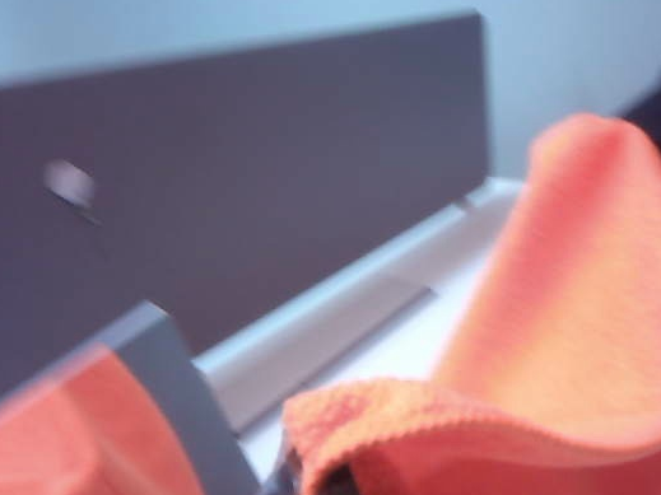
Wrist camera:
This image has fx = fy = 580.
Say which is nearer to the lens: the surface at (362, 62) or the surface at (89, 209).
Of the surface at (362, 62) and the surface at (89, 209), the one in front from the camera's view is the surface at (89, 209).
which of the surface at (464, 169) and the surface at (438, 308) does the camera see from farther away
Of the surface at (464, 169) and the surface at (438, 308), the one with the larger depth is the surface at (464, 169).
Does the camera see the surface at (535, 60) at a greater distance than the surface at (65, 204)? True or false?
True
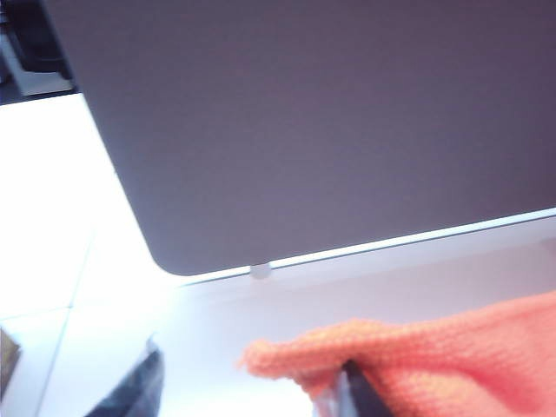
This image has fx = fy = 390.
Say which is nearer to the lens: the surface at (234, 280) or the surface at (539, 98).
Of the surface at (234, 280) and the surface at (539, 98), the one in front from the camera's view is the surface at (539, 98).
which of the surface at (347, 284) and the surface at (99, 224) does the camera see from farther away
Of the surface at (347, 284) and the surface at (99, 224), the one with the larger depth is the surface at (99, 224).
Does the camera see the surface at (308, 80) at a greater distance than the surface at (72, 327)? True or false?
False
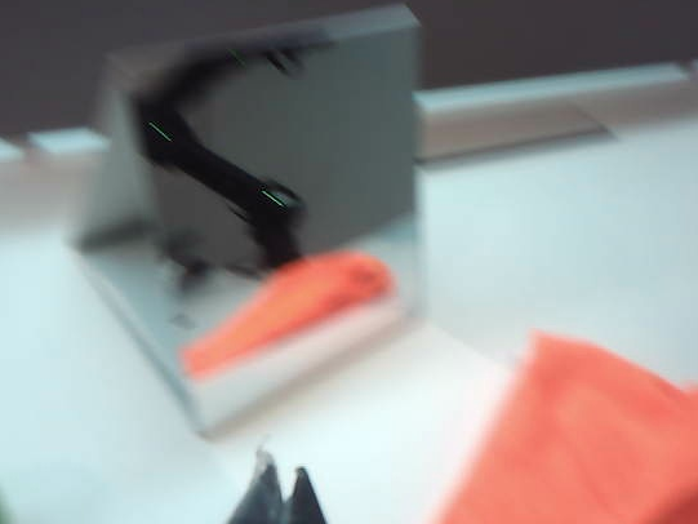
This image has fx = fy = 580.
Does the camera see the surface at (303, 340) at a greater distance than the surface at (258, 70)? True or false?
True
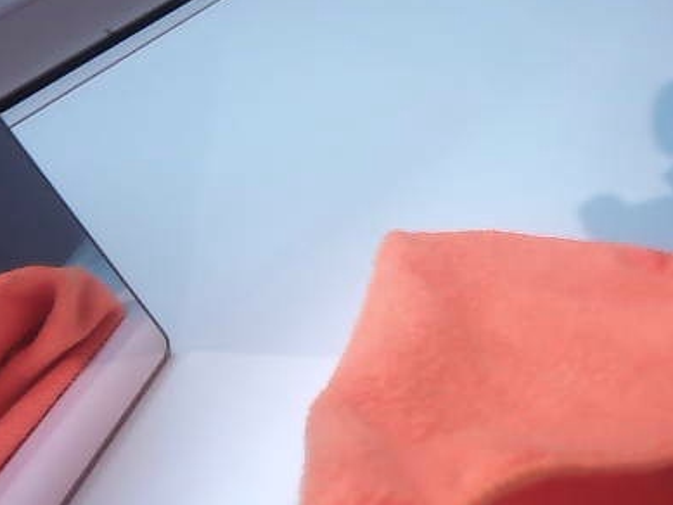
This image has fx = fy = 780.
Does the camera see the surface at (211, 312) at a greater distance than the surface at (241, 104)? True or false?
False
